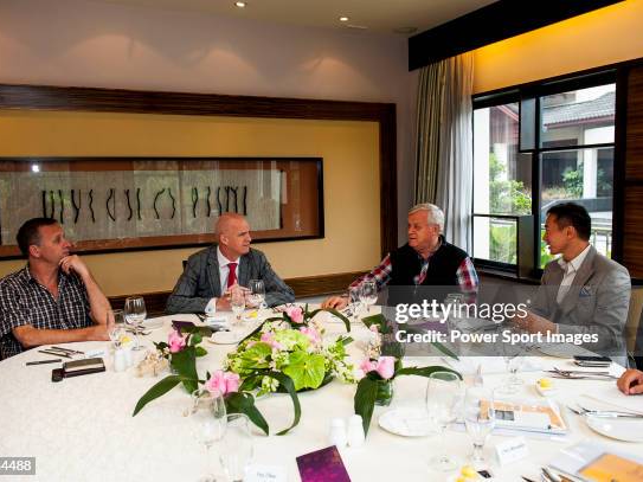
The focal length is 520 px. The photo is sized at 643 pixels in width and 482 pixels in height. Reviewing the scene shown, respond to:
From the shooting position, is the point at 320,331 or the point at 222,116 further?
the point at 222,116

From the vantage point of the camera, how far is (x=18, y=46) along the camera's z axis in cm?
360

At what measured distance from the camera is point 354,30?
15.3 ft

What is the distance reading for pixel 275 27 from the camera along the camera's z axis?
4.38 m

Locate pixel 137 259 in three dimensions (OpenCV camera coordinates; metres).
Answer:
(-1.44, 0.15, 4.07)

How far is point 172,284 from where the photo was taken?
4199mm

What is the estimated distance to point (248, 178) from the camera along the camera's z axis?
4.40 m

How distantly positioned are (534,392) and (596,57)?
9.30 feet

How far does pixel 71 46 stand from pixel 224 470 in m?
3.58

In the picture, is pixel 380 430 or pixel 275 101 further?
pixel 275 101

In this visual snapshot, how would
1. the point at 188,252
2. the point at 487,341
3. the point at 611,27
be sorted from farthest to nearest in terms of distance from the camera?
1. the point at 188,252
2. the point at 611,27
3. the point at 487,341

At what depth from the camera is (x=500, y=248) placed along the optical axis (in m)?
4.52

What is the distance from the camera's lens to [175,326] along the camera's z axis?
2.49 meters

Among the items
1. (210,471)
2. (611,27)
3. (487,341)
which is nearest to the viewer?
(210,471)

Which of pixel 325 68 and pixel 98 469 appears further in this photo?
pixel 325 68

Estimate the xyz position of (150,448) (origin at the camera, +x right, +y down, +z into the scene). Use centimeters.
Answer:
(-45, 55, 138)

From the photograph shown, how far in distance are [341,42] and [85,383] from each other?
3.79m

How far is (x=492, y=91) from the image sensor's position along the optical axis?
14.3 ft

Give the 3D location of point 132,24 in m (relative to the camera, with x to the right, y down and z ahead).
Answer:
(-1.43, -1.64, 3.91)

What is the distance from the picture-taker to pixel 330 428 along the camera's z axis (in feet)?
4.52

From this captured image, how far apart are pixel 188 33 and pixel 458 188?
257 cm

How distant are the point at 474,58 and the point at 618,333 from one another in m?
2.92

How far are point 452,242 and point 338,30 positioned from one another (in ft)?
7.09
